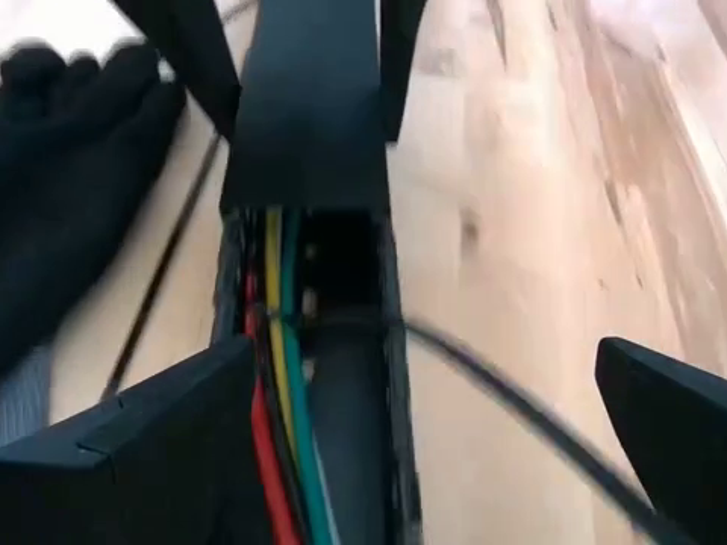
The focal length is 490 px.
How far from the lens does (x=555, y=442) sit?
0.510ft

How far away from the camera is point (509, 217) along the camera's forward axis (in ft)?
0.68

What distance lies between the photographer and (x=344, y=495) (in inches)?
5.24

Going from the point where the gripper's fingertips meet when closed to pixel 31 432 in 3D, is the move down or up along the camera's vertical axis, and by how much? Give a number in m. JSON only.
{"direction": "down", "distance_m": 0.026}

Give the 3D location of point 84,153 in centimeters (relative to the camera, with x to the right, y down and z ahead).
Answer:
(-10.8, -4.6, 19.5)

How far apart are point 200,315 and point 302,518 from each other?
0.255 feet

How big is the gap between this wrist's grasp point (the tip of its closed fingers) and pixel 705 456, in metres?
0.05

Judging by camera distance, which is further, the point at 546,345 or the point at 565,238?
the point at 565,238

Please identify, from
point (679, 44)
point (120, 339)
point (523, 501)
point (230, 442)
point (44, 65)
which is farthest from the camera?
point (679, 44)

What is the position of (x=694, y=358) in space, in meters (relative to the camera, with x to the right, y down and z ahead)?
(0.123, 0.032, 0.174)

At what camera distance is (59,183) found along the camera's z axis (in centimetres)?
18.7

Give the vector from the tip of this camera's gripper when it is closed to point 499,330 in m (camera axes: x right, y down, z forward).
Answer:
(0.034, 0.001, 0.068)

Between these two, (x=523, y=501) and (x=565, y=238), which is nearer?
(x=523, y=501)

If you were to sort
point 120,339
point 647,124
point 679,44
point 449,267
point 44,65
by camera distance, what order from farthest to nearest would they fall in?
1. point 679,44
2. point 647,124
3. point 44,65
4. point 449,267
5. point 120,339

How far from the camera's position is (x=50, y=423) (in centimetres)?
15.0

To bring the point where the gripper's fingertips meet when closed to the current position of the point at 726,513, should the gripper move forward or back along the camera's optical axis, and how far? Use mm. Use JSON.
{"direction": "back", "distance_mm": 40}

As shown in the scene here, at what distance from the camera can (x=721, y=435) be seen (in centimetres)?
6.9

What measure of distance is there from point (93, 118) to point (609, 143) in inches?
9.30

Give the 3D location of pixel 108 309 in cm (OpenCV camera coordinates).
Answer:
(-8.7, 1.3, 17.2)

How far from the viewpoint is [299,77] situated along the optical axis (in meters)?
0.18

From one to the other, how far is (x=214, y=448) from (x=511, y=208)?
0.543 feet

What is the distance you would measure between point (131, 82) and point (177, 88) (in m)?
0.02

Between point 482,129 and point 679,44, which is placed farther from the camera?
point 679,44

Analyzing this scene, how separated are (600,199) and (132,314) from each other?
0.20m

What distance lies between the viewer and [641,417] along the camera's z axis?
0.09 m

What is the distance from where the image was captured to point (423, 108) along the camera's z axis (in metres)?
0.25

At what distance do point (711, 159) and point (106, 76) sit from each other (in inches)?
11.39
